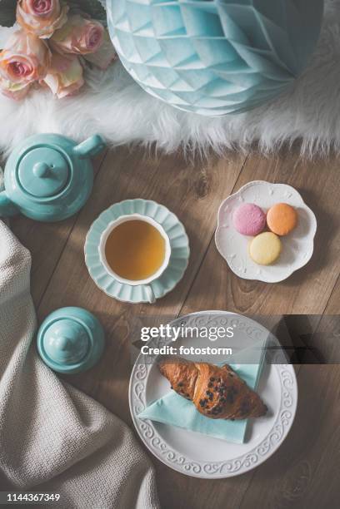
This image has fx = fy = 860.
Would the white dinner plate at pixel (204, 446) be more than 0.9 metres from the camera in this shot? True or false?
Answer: True
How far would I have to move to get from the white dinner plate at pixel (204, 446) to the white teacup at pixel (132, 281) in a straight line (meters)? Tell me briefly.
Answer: Straight line: 0.28 metres.
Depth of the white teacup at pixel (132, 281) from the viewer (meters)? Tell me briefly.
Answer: I'd say 1.30 metres.
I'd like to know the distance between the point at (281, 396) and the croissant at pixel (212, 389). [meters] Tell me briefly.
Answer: About 0.11 metres, straight-line.
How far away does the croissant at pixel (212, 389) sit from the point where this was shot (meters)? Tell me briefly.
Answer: Estimated at 1.29 metres.
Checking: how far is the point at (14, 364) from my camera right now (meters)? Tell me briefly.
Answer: Its depth is about 1.30 metres.
